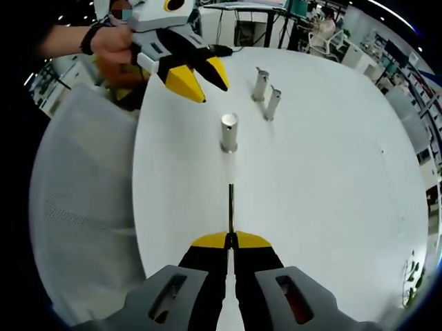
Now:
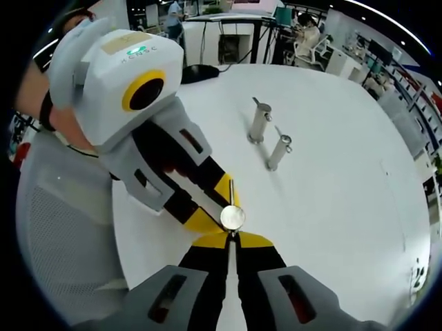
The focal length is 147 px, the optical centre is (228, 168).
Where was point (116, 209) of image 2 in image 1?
[136, 146]
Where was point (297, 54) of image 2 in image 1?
[311, 44]
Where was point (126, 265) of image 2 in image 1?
[136, 191]
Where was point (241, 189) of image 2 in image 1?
[242, 131]
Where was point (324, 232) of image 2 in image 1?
[313, 177]
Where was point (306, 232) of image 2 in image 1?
[296, 173]
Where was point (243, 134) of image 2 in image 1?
[247, 95]
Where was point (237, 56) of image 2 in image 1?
[252, 41]
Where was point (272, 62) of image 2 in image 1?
[286, 49]
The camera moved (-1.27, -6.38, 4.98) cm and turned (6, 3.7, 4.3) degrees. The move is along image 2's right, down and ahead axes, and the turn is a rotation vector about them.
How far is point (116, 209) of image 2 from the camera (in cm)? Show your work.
Same point in image 1: (136, 146)
Lens distortion: too large to triangulate
Estimated depth ~ 16.1 cm
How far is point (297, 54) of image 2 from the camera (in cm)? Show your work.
Same point in image 1: (311, 44)
Lens distortion: too large to triangulate
Estimated depth ~ 139.1 cm
